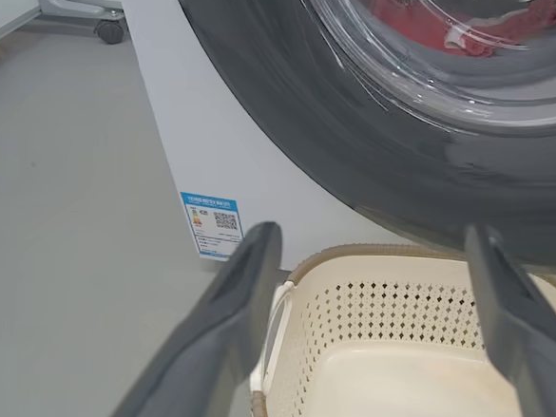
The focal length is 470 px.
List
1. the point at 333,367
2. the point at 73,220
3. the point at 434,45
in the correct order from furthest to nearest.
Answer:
1. the point at 73,220
2. the point at 333,367
3. the point at 434,45

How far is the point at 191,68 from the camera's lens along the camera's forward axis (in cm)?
43.6

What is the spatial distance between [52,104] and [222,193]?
0.46 metres

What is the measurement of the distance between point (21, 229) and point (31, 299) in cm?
10.5

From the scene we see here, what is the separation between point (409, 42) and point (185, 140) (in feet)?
0.81

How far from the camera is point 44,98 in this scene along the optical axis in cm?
84.8

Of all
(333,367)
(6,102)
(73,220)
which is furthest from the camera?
(6,102)

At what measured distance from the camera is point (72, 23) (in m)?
1.07

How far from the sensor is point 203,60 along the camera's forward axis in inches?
16.67

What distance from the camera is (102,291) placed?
0.55 m

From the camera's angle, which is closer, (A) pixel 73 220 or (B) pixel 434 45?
(B) pixel 434 45

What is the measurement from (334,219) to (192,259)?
18.9cm

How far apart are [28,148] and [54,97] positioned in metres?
0.18

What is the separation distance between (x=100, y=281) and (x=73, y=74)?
1.645ft

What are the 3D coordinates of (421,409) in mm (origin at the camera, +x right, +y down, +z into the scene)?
(138, 196, 437)

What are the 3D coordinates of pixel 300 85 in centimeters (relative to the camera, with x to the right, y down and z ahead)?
(1.8, -9.3, 35.1)

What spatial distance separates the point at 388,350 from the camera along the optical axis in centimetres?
48.0

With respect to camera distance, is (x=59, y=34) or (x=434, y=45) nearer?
(x=434, y=45)

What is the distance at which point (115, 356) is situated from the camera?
0.50 m

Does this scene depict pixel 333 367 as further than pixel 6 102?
No

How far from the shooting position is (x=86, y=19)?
1074 millimetres

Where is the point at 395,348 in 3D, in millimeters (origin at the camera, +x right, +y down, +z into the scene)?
(124, 148, 480)

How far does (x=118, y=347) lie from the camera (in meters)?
0.51
